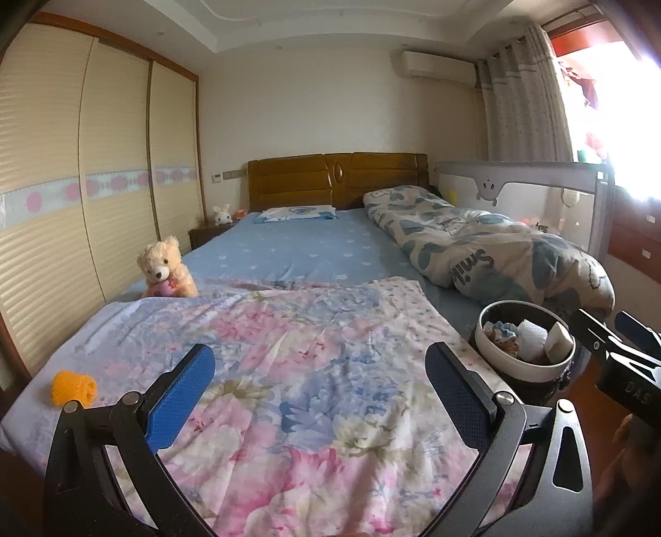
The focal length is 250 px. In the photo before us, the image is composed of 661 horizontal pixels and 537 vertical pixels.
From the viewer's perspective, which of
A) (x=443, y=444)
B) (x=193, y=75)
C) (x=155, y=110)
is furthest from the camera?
(x=193, y=75)

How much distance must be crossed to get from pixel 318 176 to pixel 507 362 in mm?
2329

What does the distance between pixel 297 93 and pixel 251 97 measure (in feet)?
1.592

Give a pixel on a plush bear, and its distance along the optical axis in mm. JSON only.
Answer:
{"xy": [167, 269], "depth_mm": 618}

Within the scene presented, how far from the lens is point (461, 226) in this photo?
1.074 meters

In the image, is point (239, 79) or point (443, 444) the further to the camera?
point (239, 79)

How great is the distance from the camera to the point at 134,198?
152.6 cm

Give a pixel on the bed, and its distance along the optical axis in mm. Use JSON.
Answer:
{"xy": [289, 252], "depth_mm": 1207}

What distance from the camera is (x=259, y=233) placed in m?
1.688

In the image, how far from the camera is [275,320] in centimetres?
48.1

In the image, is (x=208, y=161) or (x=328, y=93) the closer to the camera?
(x=328, y=93)

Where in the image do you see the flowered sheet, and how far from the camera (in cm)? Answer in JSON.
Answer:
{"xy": [298, 372], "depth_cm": 33.7}

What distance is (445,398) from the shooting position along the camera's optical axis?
3.25 inches

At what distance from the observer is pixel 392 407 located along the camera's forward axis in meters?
0.261

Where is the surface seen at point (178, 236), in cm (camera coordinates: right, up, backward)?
(-133.3, 33.3, -215.4)

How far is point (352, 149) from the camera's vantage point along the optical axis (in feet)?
7.497

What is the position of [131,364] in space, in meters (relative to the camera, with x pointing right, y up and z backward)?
(-0.328, -0.163, -0.339)

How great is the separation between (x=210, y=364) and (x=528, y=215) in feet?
4.619

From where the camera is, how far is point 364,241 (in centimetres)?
132.5

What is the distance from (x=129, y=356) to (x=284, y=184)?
7.431 feet
